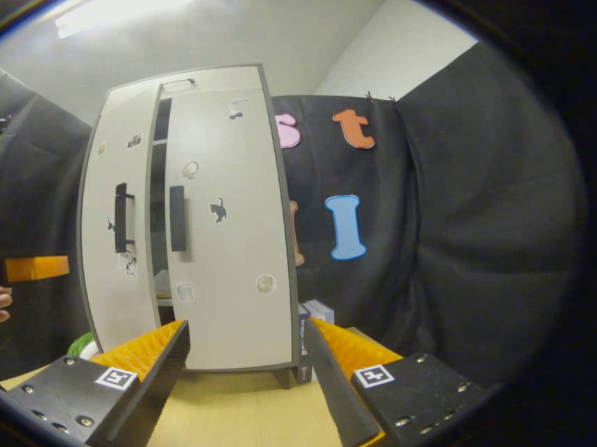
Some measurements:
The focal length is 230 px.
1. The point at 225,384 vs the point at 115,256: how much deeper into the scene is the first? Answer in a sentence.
Along the viewing axis, the point at 225,384 lies beyond the point at 115,256 by 8.4cm.
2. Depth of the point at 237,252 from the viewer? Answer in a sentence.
Relative to the camera, the point at 237,252 sits at a depth of 42.7cm.
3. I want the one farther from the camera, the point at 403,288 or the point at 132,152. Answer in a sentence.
Between the point at 403,288 and the point at 132,152, the object deeper in the scene is the point at 403,288.
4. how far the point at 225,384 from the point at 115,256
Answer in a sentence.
The point at 225,384 and the point at 115,256 sit about 48.9cm from each other.
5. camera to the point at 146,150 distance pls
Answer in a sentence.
From the lens, the point at 146,150 is about 39.8cm away.
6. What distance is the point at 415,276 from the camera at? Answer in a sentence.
The image puts the point at 415,276 at a depth of 100.5cm.
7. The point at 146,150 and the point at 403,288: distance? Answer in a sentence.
The actual distance between the point at 146,150 and the point at 403,288 is close to 121.6cm.
